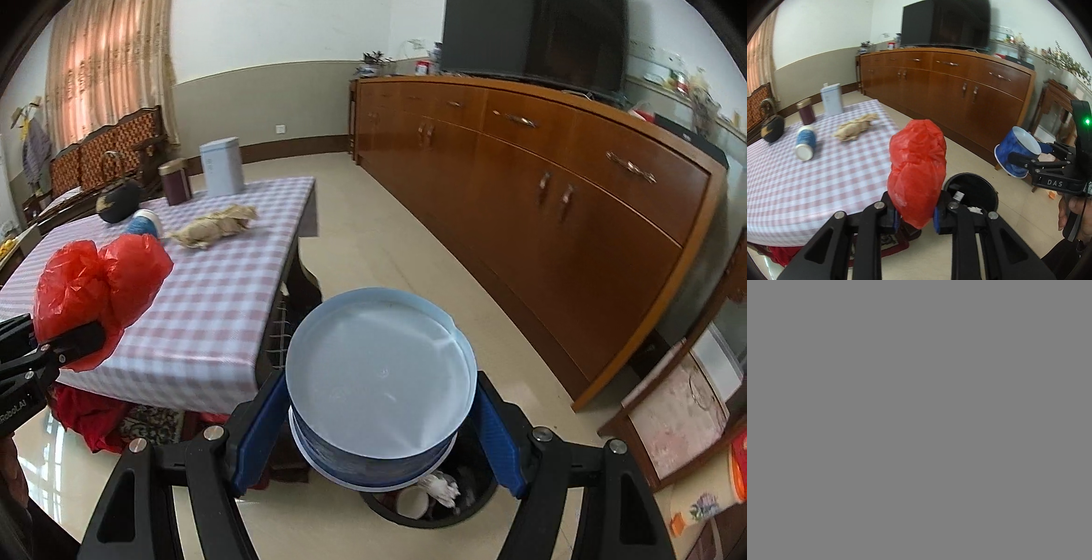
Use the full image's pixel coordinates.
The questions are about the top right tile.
From the camera's viewpoint, the farther of the black waste bin @ (971, 194) and the crumpled red plastic bag @ (917, 170) is the black waste bin.
From the camera's viewpoint, the farther of the spot at pixel (848, 57) and the pink-and-white checked tablecloth @ (811, 172) is the spot at pixel (848, 57).
From the camera's viewpoint, the farther of the spot at pixel (915, 46) and the spot at pixel (896, 146) is the spot at pixel (915, 46).
From the camera's viewpoint, the farther of the spot at pixel (933, 255) and the spot at pixel (925, 129) is the spot at pixel (933, 255).
From the camera's viewpoint, the farther of the spot at pixel (808, 136) and the spot at pixel (922, 159) is the spot at pixel (808, 136).
From the crumpled red plastic bag @ (917, 170) to the black waste bin @ (971, 194) it is 62.3 centimetres.
